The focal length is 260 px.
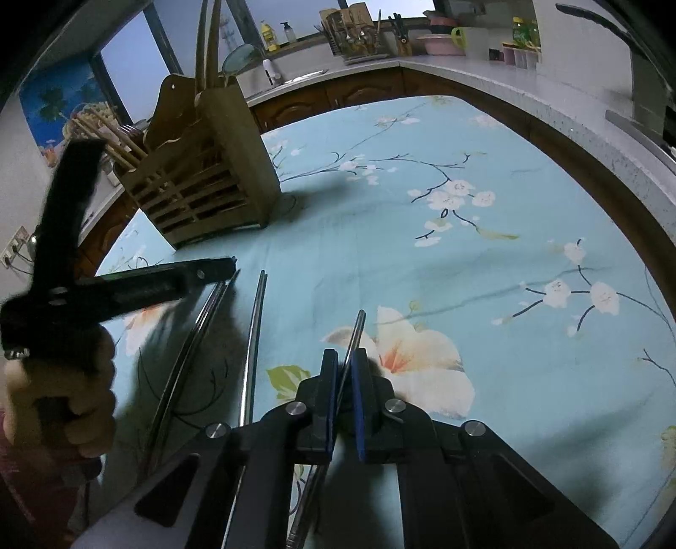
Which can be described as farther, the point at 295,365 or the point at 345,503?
the point at 295,365

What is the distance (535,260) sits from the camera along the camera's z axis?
5.13 inches

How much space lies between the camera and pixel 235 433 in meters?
0.07

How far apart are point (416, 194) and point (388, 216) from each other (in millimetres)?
36

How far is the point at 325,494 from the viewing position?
0.296ft

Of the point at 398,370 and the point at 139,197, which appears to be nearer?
the point at 398,370

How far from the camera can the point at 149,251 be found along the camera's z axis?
296 mm

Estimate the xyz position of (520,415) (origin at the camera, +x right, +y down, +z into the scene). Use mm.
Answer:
(80, 57, 87)

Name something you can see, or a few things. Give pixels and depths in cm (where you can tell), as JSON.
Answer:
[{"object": "holder", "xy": [203, 190], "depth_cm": 20.1}, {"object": "floral blue tablecloth", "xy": [486, 262], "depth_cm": 14.1}, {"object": "grey kitchen counter", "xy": [528, 88]}]

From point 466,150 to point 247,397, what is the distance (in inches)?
11.77

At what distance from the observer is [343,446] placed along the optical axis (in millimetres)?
103

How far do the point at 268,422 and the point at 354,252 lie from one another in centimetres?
12.9

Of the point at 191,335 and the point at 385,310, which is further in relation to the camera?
the point at 191,335

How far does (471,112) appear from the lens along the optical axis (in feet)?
1.01

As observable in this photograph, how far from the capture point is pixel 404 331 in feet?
0.43

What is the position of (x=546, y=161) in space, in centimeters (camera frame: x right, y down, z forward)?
(21.9, -13.8, 19.1)

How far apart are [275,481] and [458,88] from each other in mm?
673

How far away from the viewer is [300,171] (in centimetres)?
28.5
